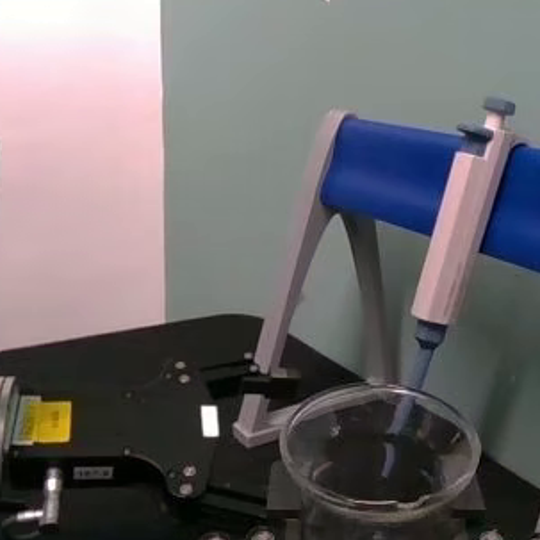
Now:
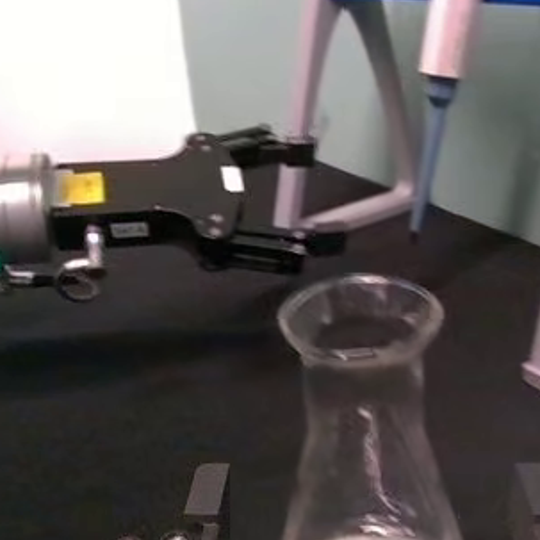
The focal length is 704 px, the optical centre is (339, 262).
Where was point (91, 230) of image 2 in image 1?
[51, 475]
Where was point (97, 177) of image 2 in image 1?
[65, 407]
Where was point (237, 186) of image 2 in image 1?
[214, 428]
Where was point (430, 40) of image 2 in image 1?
[425, 285]
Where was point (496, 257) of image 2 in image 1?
hidden
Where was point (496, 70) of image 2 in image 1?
[479, 289]
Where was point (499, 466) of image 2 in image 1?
out of view
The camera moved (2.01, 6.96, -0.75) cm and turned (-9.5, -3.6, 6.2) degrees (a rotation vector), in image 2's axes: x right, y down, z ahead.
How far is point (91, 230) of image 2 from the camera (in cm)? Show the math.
In image 1: (51, 475)
Lens distortion: small
Corrected for the turn = (51, 475) rotated by (9.5, 3.6, -6.2) degrees = (128, 375)
Parallax in y = 375 - 230 = 145 px
Pixels from centre = 375 - 262 = 113 px
Depth = (focal length × move down - pixels from centre × move ahead) / parallax = (704 × 6.96 - 113 × (-0.75)) / 145 = (4899.84 - (-84.75)) / 145 = 4984.59 / 145 = 34.4 cm
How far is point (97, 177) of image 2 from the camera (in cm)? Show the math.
In image 1: (65, 407)
Lens distortion: small
Corrected for the turn = (65, 407) rotated by (9.5, 3.6, -6.2) degrees = (131, 312)
Parallax in y = 312 - 177 = 135 px
Pixels from centre = 312 - 262 = 50 px
Depth = (focal length × move down - pixels from centre × move ahead) / parallax = (704 × 6.96 - 50 × (-0.75)) / 135 = (4899.84 - (-37.5)) / 135 = 4937.34 / 135 = 36.6 cm
